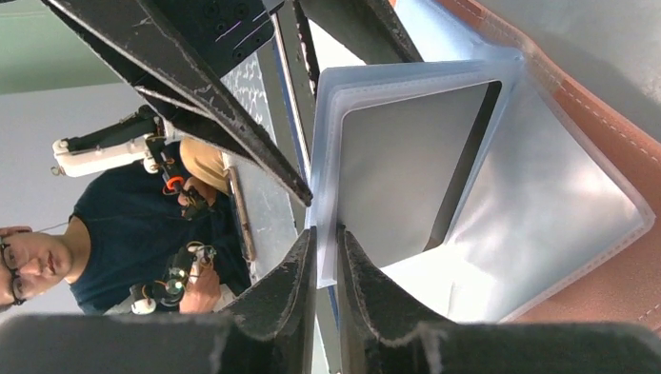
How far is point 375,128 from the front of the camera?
0.12 metres

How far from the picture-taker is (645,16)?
0.10m

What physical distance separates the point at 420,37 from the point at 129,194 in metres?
1.11

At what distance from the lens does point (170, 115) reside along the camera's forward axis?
0.17m

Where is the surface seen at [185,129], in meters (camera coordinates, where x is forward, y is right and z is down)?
(0.164, -0.058, -0.023)

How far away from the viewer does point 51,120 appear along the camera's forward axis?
183.0 centimetres

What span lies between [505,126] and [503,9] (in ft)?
0.13

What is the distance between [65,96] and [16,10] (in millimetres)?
610

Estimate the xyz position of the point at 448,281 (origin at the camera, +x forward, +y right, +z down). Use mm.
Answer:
(200, 57, 46)

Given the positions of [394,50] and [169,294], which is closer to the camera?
[394,50]

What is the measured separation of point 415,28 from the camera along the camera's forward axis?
0.595ft

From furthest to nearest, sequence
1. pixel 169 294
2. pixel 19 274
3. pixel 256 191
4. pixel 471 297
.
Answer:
pixel 169 294
pixel 19 274
pixel 256 191
pixel 471 297

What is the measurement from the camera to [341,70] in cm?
10.9

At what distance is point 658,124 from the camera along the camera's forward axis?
0.332ft

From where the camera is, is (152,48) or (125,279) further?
(125,279)

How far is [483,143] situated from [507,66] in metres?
0.03

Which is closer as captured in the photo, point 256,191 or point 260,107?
point 260,107

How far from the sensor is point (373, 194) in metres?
0.14

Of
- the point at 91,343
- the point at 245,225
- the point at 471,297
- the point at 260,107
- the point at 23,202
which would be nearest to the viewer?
the point at 91,343

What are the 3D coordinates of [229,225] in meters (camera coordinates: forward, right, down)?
(1.095, -0.270, 0.102)

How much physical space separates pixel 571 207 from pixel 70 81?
84.40 inches

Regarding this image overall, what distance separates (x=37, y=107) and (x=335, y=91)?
2.19 metres

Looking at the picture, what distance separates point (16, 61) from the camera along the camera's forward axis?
157.9 centimetres
